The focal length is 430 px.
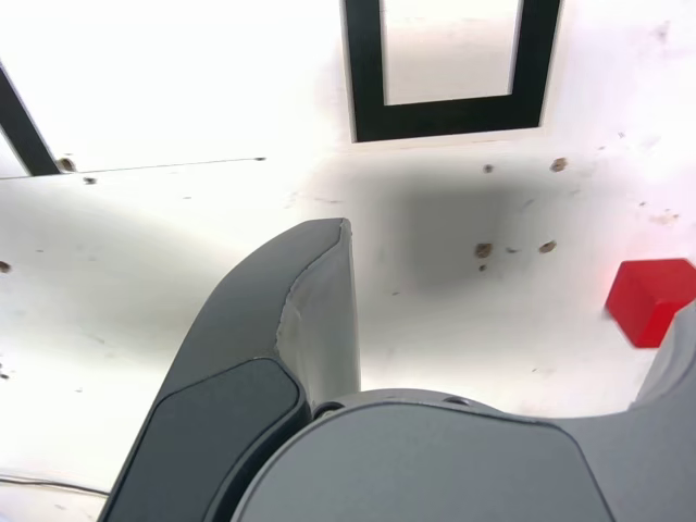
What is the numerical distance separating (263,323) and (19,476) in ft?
1.830

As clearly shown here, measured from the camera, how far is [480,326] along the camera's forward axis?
30.7 cm

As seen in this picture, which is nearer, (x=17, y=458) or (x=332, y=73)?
(x=332, y=73)

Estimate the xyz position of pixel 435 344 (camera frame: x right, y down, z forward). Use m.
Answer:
(0.068, 0.062, 0.319)

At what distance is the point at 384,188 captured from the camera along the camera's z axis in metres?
0.243

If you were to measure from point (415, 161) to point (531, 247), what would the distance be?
0.314ft

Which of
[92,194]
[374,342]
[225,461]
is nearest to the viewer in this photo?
[225,461]

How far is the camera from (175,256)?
10.82 inches

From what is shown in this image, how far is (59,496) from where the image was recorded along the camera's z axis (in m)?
0.485

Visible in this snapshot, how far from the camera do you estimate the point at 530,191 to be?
0.793ft

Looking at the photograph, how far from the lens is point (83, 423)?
1.301ft

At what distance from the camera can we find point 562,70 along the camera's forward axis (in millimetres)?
203

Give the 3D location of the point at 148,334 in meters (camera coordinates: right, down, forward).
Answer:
(-0.148, 0.055, 0.320)

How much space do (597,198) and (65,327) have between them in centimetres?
37.4

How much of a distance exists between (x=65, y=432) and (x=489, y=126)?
1.501ft

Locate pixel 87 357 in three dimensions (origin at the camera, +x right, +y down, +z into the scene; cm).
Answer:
(-20.7, 7.7, 33.8)

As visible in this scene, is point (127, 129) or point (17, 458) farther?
point (17, 458)

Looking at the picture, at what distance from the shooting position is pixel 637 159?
22.9 cm

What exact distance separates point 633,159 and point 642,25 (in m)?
0.067

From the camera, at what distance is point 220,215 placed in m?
0.256

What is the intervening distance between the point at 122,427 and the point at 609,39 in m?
0.470

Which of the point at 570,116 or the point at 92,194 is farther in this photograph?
the point at 92,194

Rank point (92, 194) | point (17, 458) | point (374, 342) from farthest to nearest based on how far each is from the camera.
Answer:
point (17, 458), point (374, 342), point (92, 194)
